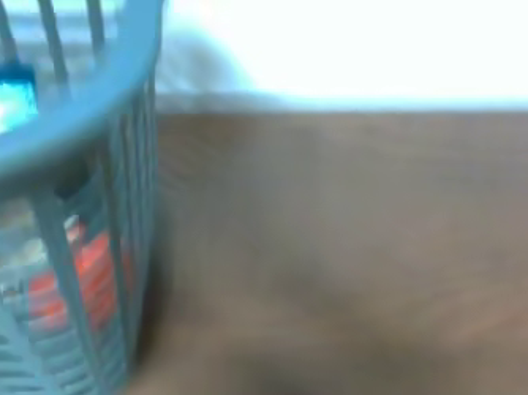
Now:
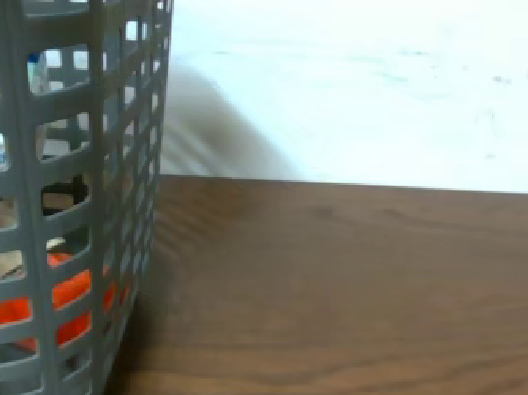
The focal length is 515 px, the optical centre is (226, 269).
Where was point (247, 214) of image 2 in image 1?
[238, 142]
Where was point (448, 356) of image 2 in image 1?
[410, 290]
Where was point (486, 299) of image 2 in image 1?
[450, 228]
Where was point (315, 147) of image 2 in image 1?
[302, 63]
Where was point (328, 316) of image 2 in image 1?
[311, 256]
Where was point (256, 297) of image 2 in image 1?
[250, 240]
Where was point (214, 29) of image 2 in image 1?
out of view
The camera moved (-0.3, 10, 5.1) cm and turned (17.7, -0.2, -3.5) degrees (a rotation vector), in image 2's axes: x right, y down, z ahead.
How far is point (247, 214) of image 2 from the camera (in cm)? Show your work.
Match in image 1: (238, 142)
Lens distortion: small
Corrected for the turn = (238, 142) rotated by (-17.7, 0.2, 3.5) degrees = (242, 305)
Disparity in y = 305 − 214 = 91 px
Pixels from centre = 305 − 269 = 36 px
Depth = (focal length × move down − pixels from centre × move ahead) / disparity = (515 × 10 − 36 × 5.1) / 91 = (5150 − 183.6) / 91 = 4966.4 / 91 = 54.6 cm
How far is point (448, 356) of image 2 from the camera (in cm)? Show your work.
Match in image 1: (410, 290)
Lens distortion: small
Corrected for the turn = (410, 290) rotated by (-17.7, 0.2, 3.5) degrees = (418, 469)
Disparity in y = 469 − 356 = 113 px
Pixels from centre = 469 − 269 = 200 px
Depth = (focal length × move down − pixels from centre × move ahead) / disparity = (515 × 10 − 200 × 5.1) / 113 = (5150 − 1020) / 113 = 4130 / 113 = 36.5 cm
